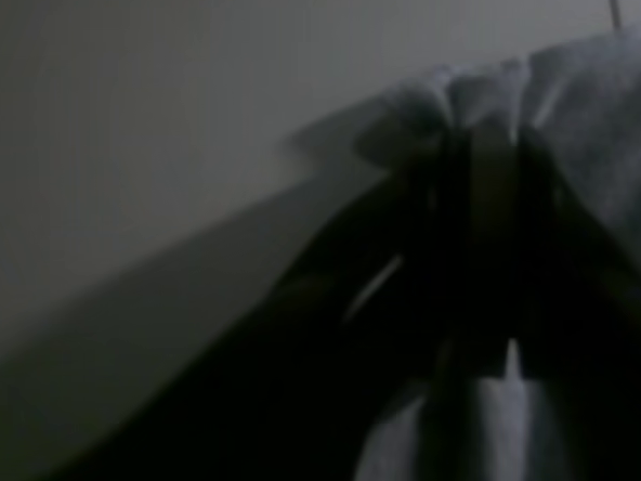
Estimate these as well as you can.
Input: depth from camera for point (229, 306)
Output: 4.4 inches.
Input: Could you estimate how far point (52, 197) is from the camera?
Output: 4.5 inches.
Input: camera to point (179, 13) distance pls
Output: 4.3 inches.
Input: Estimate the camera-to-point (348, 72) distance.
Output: 4.2 inches.
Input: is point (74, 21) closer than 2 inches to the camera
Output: No.
